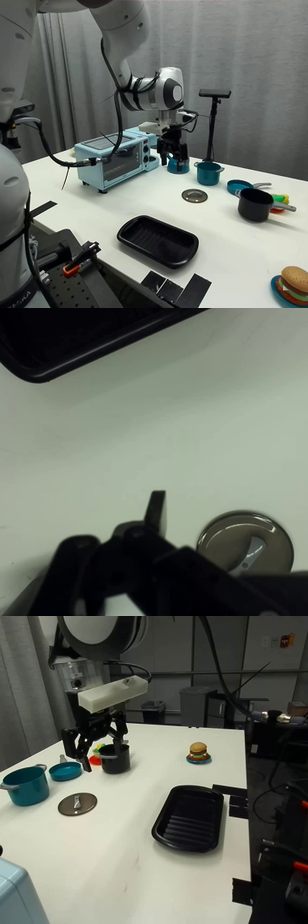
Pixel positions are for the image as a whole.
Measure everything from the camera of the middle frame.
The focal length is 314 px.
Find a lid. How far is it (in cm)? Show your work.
Position in the image: (229, 541)
Edges: (196, 544), (291, 540)
Apparent size = √((291 - 196)² + (544 - 540)²) = 95 px
Real size ≈ 10.8 cm
Distance from the camera = focal length · real size / apparent size = 314 · 10.8 / 95 = 35.7 cm
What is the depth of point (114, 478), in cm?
35.8
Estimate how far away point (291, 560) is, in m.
0.360
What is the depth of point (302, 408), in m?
0.314
